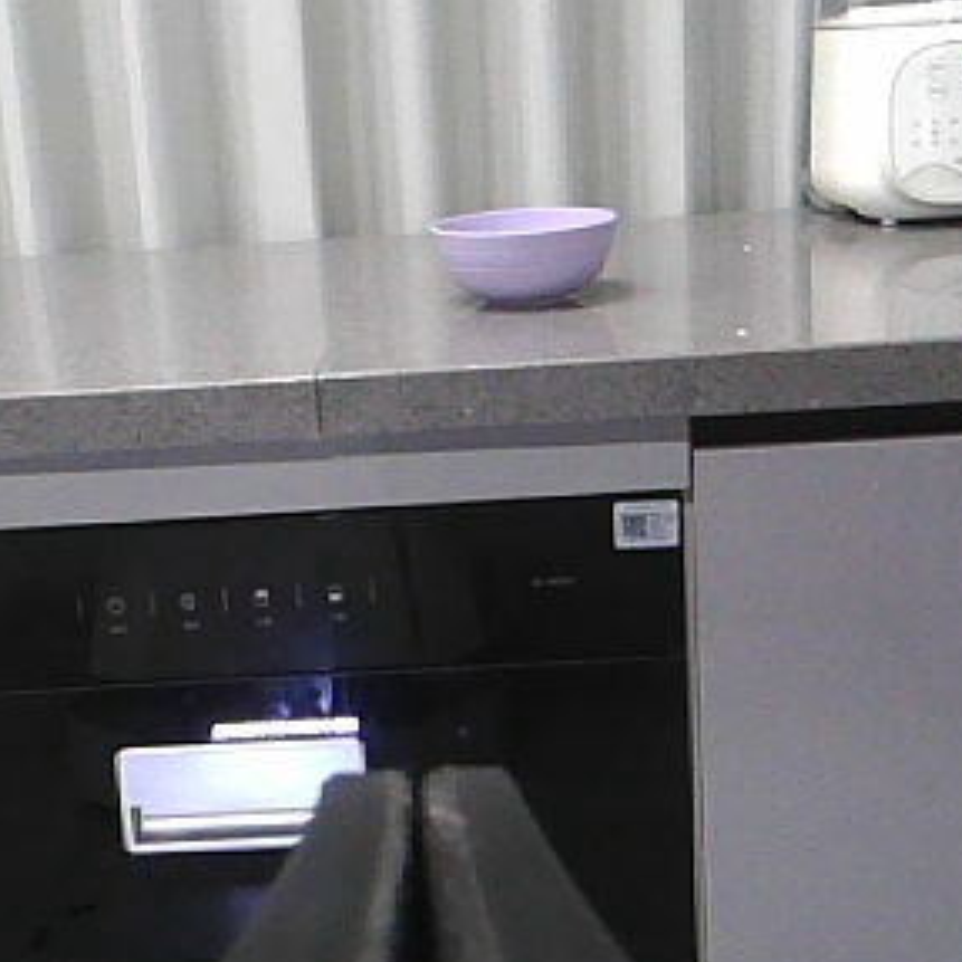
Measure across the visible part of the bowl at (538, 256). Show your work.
Actual span ~ 11.1 cm
Edges: (444, 256), (605, 256)
Span in pixels = 605 - 444 = 161 px
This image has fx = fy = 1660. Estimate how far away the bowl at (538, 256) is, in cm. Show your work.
Distance from the camera = focal length * actual span / span in pixels = 1660 * 11.1 / 161 = 114.4 cm
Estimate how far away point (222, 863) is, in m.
1.100
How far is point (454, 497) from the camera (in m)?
1.023
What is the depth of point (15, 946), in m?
1.122
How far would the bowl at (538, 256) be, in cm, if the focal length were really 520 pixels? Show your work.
Distance from the camera = focal length * actual span / span in pixels = 520 * 11.1 / 161 = 35.9 cm
